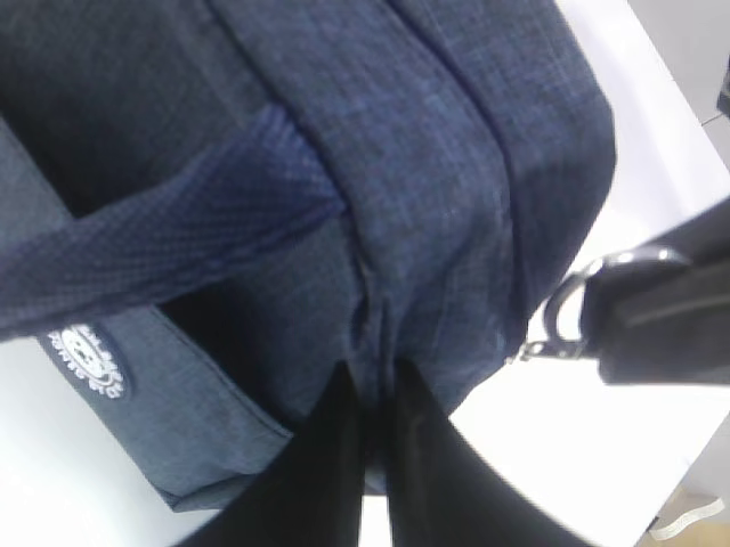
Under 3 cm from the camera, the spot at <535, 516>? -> no
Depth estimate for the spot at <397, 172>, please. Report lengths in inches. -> approximately 4 in
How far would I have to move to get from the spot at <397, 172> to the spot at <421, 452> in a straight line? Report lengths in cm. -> approximately 4 cm
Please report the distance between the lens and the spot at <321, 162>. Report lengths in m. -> approximately 0.09 m
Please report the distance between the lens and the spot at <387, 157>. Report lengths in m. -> approximately 0.09 m
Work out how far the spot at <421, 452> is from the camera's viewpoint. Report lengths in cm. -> approximately 8 cm
